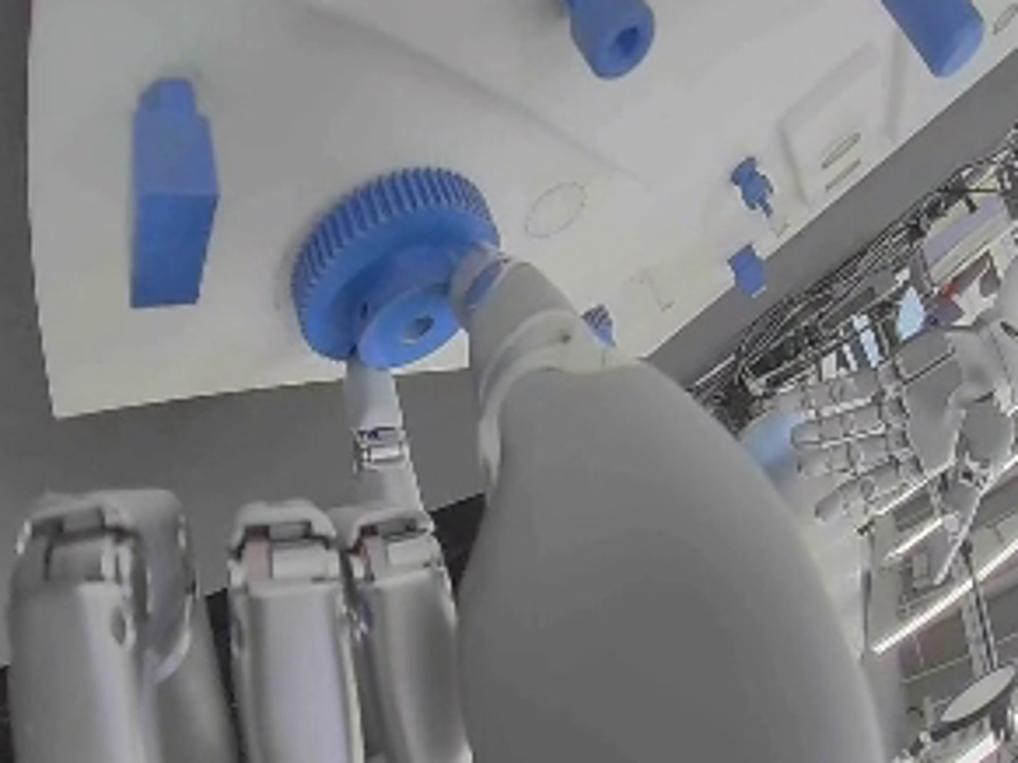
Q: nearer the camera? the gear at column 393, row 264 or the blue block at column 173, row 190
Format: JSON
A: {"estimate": "blue block"}
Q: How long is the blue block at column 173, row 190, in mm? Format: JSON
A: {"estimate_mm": 32}
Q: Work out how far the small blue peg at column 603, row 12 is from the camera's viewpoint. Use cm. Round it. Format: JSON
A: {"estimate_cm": 6}
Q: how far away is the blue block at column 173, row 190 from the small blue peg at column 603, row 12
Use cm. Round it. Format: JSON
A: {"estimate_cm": 7}
